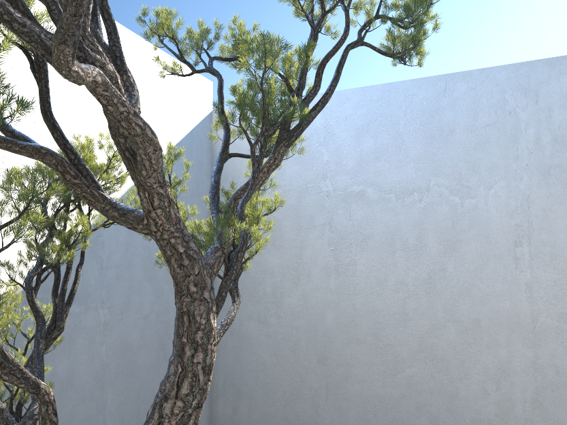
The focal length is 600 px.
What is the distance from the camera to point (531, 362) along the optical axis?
3.94 m

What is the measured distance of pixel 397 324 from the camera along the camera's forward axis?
4367 millimetres

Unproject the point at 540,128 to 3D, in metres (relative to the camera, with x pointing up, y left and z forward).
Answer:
(0.57, -1.76, 4.14)

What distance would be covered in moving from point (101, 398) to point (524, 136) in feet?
11.0

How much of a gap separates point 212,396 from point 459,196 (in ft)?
8.41

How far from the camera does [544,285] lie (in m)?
3.98

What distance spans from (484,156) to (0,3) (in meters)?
3.67

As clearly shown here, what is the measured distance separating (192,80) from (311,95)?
3125 mm

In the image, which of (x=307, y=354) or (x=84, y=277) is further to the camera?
(x=307, y=354)

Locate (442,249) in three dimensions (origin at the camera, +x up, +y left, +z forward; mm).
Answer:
(-269, -1145, 4307)

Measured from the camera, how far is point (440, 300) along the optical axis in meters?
4.26

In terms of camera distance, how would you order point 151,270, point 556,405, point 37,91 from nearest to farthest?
point 37,91
point 556,405
point 151,270

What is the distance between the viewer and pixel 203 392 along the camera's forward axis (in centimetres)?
169

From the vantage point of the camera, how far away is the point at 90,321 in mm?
3789

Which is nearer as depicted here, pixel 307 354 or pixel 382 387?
pixel 382 387

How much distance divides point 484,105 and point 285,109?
274cm

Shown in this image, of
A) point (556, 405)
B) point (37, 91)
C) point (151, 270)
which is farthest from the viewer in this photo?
point (151, 270)

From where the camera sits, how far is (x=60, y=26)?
1.12 meters

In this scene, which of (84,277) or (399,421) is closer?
(84,277)

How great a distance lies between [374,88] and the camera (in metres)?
4.71

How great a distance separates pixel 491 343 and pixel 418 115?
174cm

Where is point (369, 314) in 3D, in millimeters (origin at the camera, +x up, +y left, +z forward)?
(-768, -646, 4471)

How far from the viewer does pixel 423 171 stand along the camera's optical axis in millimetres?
4449
